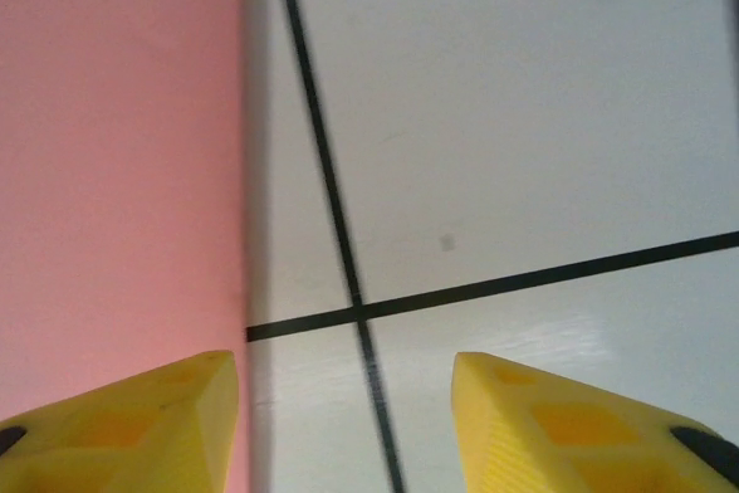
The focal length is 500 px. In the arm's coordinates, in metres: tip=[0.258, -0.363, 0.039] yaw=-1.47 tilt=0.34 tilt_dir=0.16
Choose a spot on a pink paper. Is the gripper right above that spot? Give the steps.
Pink paper: pixel (89, 259)
Going straight down, the gripper lands at: (343, 313)
Gap right in the picture ≈ -0.065 m
Gap up in the picture ≈ 0.013 m
Picture right, in the arm's axes = (cos(yaw), sin(yaw)) = (cos(-1.47), sin(-1.47)) = (0.101, -0.995)
Picture up, in the arm's axes = (-sin(yaw), cos(yaw)) = (0.995, 0.101)
Move = gap right * picture right + gap up * picture up = -0.065 * (0.101, -0.995) + 0.013 * (0.995, 0.101) = (0.006, 0.066) m
Goal = tip + move = (0.258, -0.363) + (0.006, 0.066) = (0.264, -0.297) m
Distance to move = sqrt(0.006^2 + 0.066^2) = 0.066 m
Lined up (within 0.02 m)? 0.066 >= 0.02, so no
